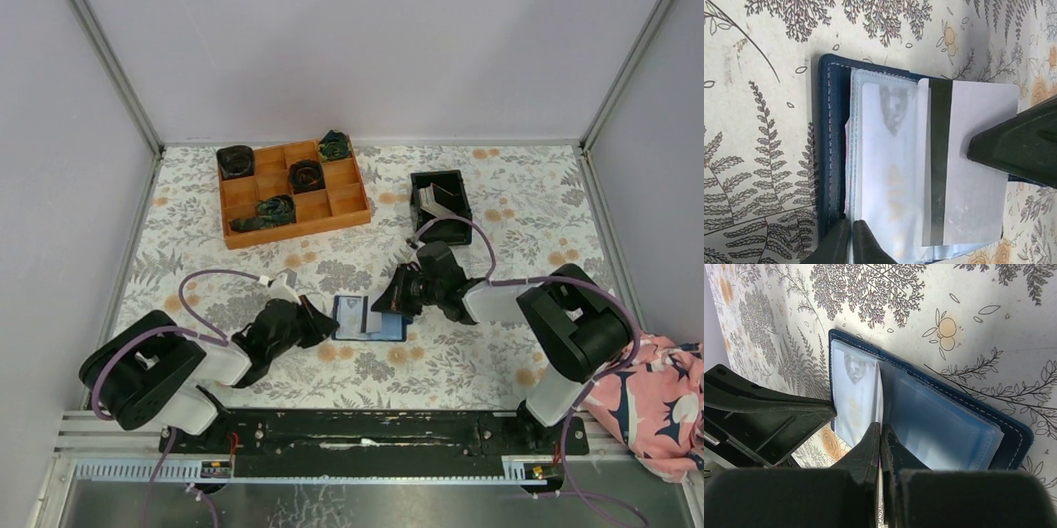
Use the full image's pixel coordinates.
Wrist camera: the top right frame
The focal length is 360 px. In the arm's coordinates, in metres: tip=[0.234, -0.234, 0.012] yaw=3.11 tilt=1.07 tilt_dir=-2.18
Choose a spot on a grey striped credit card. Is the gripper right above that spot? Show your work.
Grey striped credit card: pixel (978, 199)
Spot straight below the gripper: (839, 224)
Error right in the picture ≈ 0.082 m
Error up in the picture ≈ 0.007 m
Picture right, in the arm's axes = (cos(yaw), sin(yaw)) = (cos(3.11), sin(3.11)) = (-1.000, 0.032)
Picture up, in the arm's axes = (-sin(yaw), cos(yaw)) = (-0.032, -1.000)
Move = error right × picture right + error up × picture up = 0.082 × (-1.000, 0.032) + 0.007 × (-0.032, -1.000) = (-0.082, -0.004) m
New position = tip + move = (0.234, -0.234) + (-0.082, -0.004) = (0.152, -0.238) m
Length of the move = √((-0.082)² + (-0.004)²) = 0.082 m
Lined up (within 0.02 m)? 0.082 ≥ 0.02, so no
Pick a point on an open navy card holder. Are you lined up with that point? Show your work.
Open navy card holder: pixel (829, 137)
Spot straight below the gripper: (839, 224)
Error right in the picture ≈ -0.009 m
Error up in the picture ≈ 0.037 m
Picture right, in the arm's axes = (cos(yaw), sin(yaw)) = (cos(3.11), sin(3.11)) = (-1.000, 0.032)
Picture up, in the arm's axes = (-sin(yaw), cos(yaw)) = (-0.032, -1.000)
Move = error right × picture right + error up × picture up = -0.009 × (-1.000, 0.032) + 0.037 × (-0.032, -1.000) = (0.008, -0.037) m
New position = tip + move = (0.234, -0.234) + (0.008, -0.037) = (0.242, -0.271) m
Length of the move = √(0.008² + (-0.037)²) = 0.038 m
Lined up (within 0.02 m)? 0.038 ≥ 0.02, so no
